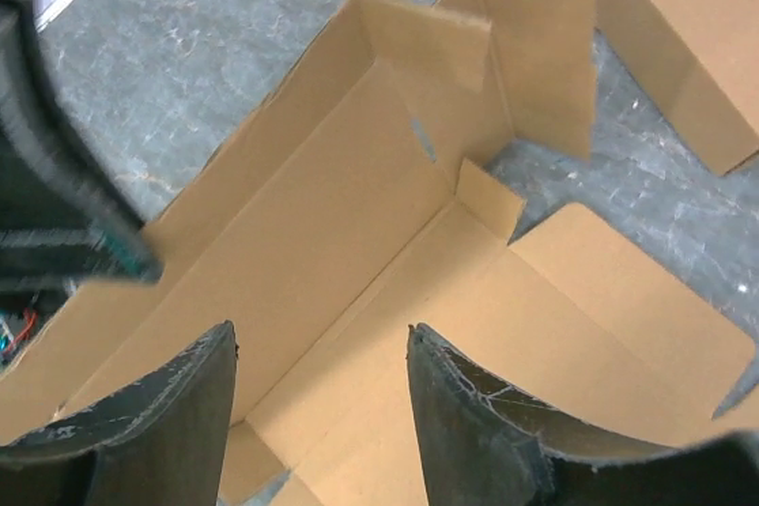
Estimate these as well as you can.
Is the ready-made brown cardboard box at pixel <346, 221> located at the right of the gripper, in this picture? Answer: yes
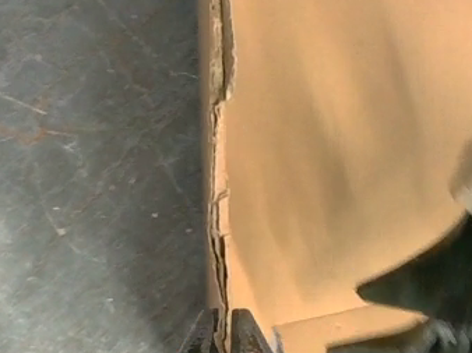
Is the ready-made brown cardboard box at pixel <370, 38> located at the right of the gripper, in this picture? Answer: yes
